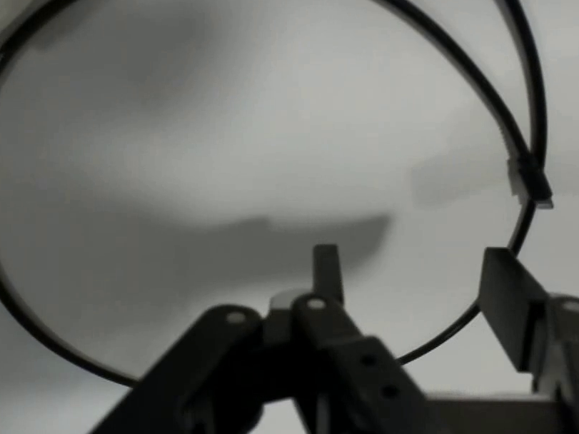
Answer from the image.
What's the camera's distance to point (360, 29)?
(A) 115 mm
(B) 234 mm
(C) 164 mm
(D) 81 mm
Answer: (C) 164 mm
What's the camera's distance to point (121, 280)?
(A) 407 mm
(B) 223 mm
Answer: (B) 223 mm
What's the camera's distance to point (235, 189)?
(A) 462 mm
(B) 303 mm
(C) 199 mm
(D) 130 mm
Answer: (C) 199 mm
What's the camera's distance to point (51, 422)?
(A) 77 mm
(B) 119 mm
(C) 283 mm
(D) 183 mm
Answer: (C) 283 mm
What's the camera's distance to point (385, 263)?
(A) 155 mm
(B) 232 mm
(C) 348 mm
(D) 520 mm
Answer: (B) 232 mm
What's the camera's distance to point (526, 73)?
(A) 88 mm
(B) 179 mm
Answer: (B) 179 mm
